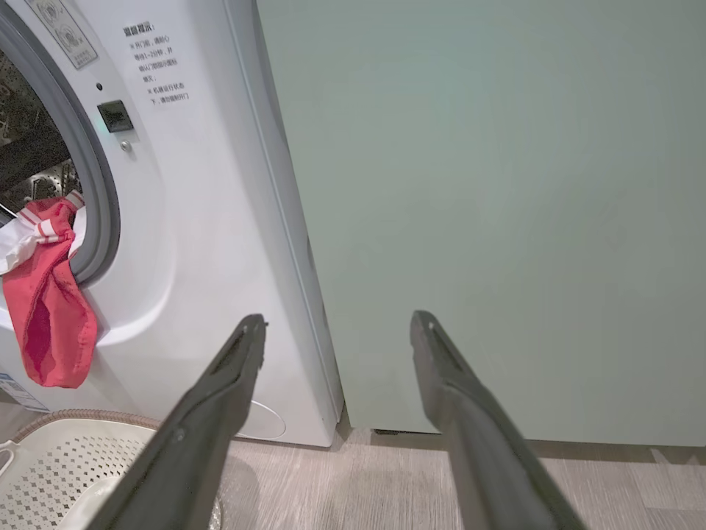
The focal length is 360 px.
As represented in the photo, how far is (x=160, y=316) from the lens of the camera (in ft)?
1.231

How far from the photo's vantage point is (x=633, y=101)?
0.696 feet

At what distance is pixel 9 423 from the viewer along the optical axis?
639mm

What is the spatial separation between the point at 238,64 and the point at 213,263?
167mm

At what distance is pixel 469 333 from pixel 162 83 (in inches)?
12.55

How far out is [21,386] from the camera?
55.7 centimetres

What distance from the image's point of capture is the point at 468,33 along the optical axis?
7.91 inches

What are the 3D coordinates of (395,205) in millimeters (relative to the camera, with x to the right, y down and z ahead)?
(32, -44, 269)

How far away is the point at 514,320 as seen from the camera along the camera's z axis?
0.322 m

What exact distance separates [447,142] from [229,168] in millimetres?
155

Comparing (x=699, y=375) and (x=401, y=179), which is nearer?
(x=401, y=179)

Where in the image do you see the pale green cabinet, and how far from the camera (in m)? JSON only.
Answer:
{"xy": [526, 221], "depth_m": 0.265}

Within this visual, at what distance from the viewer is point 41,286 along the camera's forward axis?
1.224 feet

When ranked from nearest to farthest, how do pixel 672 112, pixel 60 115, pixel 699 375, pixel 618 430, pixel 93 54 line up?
1. pixel 672 112
2. pixel 93 54
3. pixel 60 115
4. pixel 699 375
5. pixel 618 430

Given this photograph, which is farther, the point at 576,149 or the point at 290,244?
the point at 290,244

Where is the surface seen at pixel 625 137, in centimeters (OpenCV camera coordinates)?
(16.9, -7.9, 22.4)

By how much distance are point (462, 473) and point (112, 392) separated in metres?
0.596

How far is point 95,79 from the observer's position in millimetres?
249
